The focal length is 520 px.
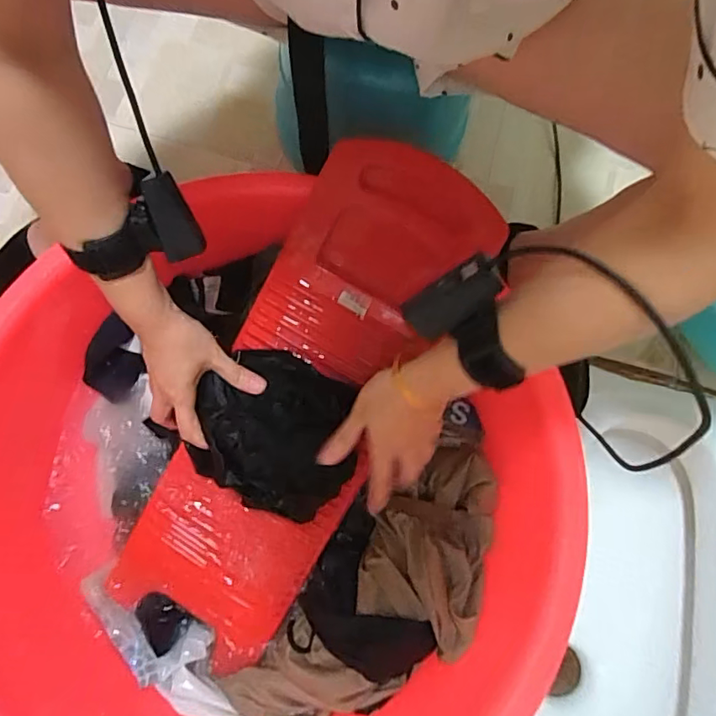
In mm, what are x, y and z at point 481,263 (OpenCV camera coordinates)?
(82, -66, 352)

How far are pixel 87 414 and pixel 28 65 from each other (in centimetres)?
43.2

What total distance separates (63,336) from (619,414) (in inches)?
29.60

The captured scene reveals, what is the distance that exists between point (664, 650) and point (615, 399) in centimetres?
35.1

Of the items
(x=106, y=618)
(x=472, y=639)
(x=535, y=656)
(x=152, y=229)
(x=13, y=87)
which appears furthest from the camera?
(x=106, y=618)

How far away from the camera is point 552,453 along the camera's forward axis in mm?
509

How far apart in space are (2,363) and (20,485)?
134 millimetres

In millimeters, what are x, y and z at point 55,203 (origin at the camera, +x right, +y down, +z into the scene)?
(-212, -109, 342)

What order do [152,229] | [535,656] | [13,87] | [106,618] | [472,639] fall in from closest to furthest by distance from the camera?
1. [13,87]
2. [152,229]
3. [535,656]
4. [472,639]
5. [106,618]

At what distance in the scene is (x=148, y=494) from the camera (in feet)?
1.95

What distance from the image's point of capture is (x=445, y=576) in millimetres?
556

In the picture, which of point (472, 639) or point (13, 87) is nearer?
point (13, 87)

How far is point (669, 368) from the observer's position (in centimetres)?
72.0

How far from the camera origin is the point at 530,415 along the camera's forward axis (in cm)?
53.4

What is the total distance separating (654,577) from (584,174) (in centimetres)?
61.4

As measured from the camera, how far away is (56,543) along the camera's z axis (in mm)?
581

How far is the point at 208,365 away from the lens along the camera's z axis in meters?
0.48

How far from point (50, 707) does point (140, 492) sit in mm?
193

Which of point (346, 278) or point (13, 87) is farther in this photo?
point (346, 278)

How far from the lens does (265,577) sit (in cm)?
56.7

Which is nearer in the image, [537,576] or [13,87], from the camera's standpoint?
[13,87]

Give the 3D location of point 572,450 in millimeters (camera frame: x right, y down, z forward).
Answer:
(195, 81, 504)

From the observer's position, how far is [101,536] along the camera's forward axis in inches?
24.07
